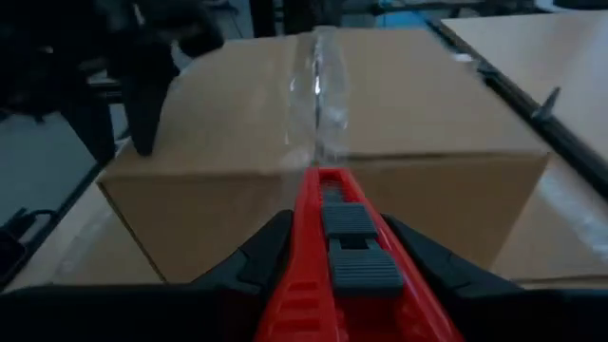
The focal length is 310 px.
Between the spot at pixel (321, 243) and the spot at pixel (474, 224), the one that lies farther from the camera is the spot at pixel (474, 224).
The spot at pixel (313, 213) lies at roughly 4 inches from the camera.
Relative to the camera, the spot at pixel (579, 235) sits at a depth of 14 inches.
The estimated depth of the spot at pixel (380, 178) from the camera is 8 inches.
